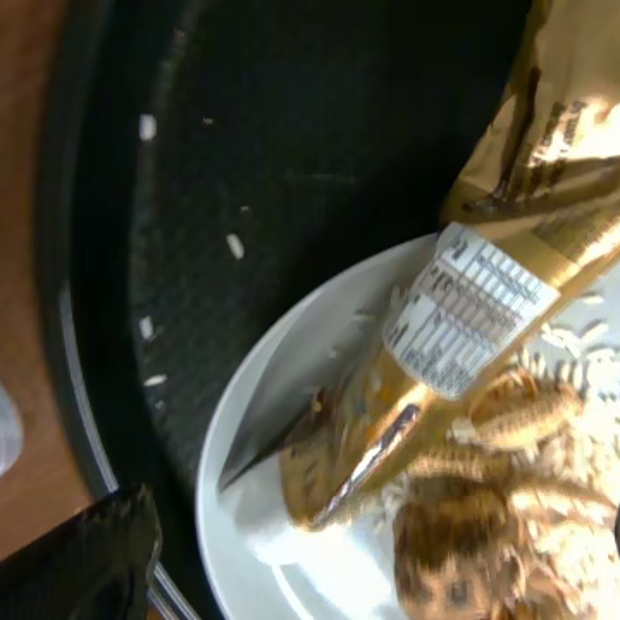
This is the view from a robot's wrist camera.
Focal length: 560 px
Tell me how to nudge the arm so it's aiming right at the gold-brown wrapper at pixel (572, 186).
3.4 cm to the right / 4.7 cm up.
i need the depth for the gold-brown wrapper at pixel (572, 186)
10.4 cm.
